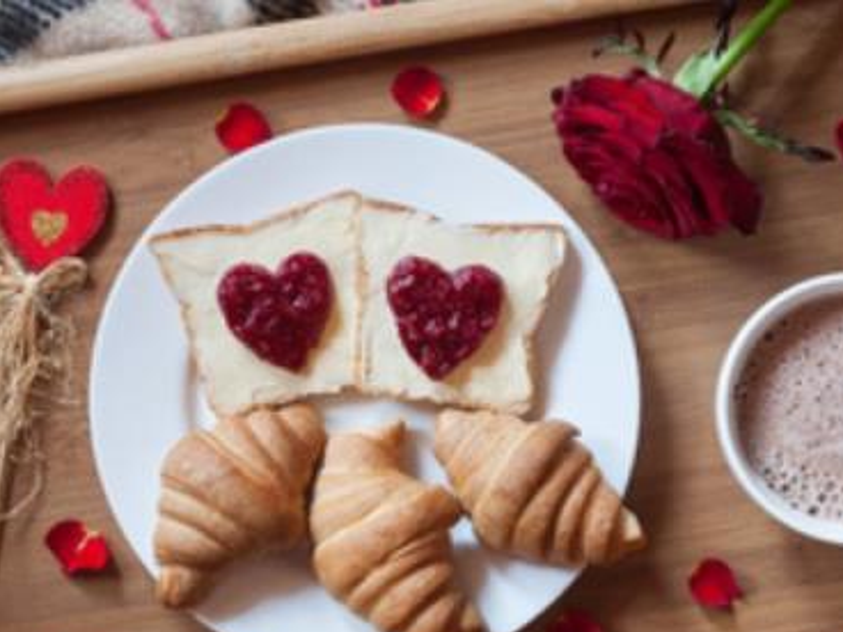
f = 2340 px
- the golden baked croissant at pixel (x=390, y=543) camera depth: 0.942 m
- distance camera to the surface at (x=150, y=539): 0.974 m
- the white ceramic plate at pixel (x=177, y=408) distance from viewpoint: 0.983 m
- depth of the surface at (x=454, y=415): 0.964 m
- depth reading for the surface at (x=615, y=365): 0.972 m
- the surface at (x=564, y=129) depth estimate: 0.963 m
